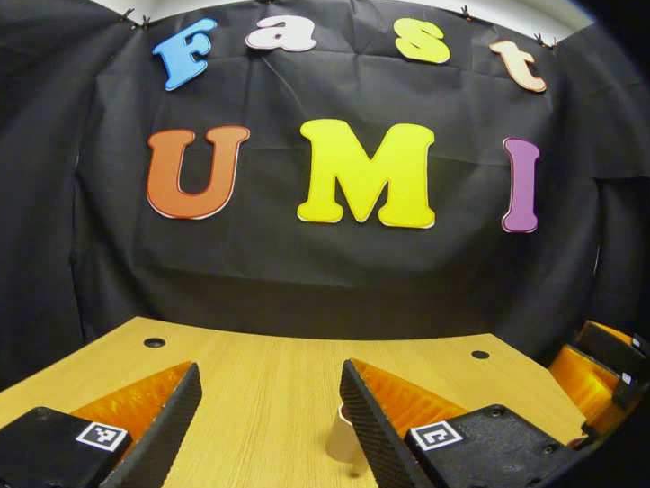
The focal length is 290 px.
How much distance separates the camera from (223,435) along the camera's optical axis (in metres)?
0.292

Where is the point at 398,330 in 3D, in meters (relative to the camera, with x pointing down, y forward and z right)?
(0.259, 0.723, 0.204)

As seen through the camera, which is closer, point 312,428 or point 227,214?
point 312,428

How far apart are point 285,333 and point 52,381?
0.559m

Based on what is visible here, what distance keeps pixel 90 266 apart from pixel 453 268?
3.281ft

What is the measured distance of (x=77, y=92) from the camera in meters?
0.486

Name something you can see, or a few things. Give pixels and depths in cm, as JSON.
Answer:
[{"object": "cup", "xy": [341, 439], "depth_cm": 27.0}]

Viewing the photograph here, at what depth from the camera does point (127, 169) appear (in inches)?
24.28

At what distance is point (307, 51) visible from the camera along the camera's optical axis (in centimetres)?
64.9

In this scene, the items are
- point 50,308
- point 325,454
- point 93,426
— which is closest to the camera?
point 93,426

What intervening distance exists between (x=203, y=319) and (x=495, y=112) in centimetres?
108.8

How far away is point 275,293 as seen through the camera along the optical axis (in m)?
0.685

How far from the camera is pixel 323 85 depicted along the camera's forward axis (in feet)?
2.163

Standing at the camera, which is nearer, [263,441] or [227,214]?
[263,441]

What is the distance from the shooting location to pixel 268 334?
0.693 m

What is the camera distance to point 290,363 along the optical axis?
54.0 centimetres

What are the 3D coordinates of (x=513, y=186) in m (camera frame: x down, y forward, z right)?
(-0.178, 0.664, 0.536)

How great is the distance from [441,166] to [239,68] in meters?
0.624
